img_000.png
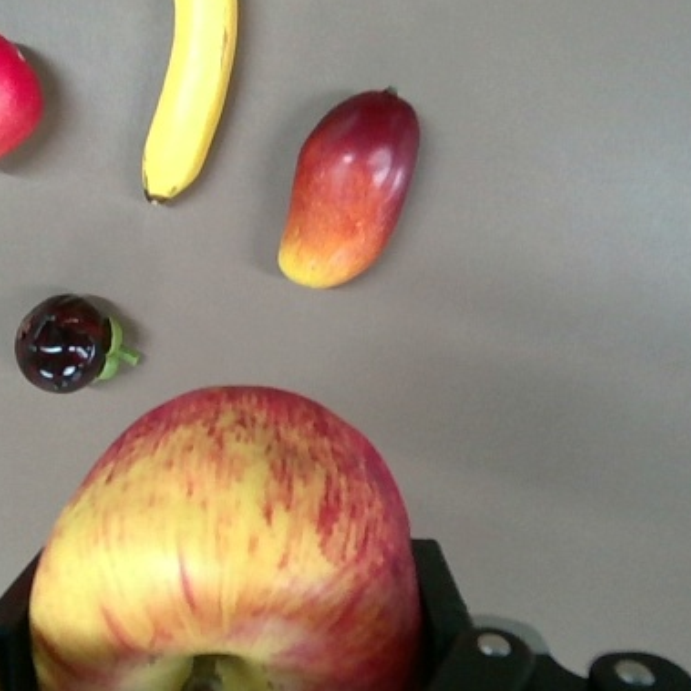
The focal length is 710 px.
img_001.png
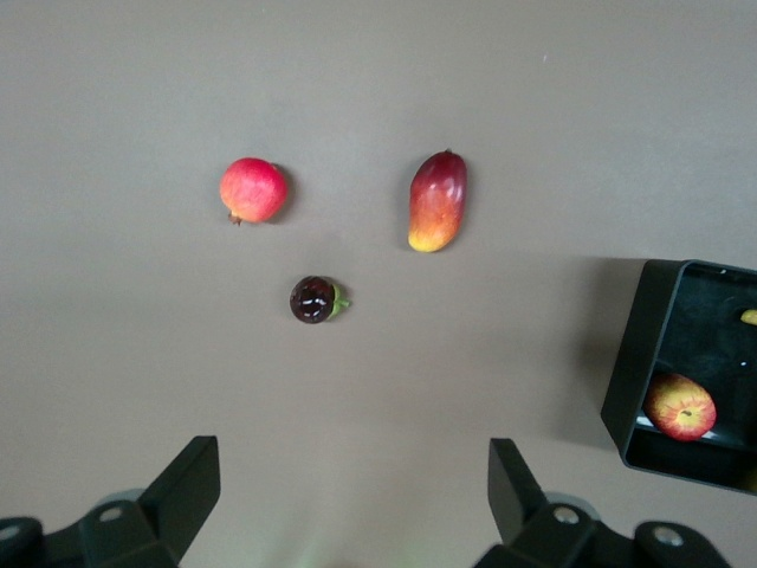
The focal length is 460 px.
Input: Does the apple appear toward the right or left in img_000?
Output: left
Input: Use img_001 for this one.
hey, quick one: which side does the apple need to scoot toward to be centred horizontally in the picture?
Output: left
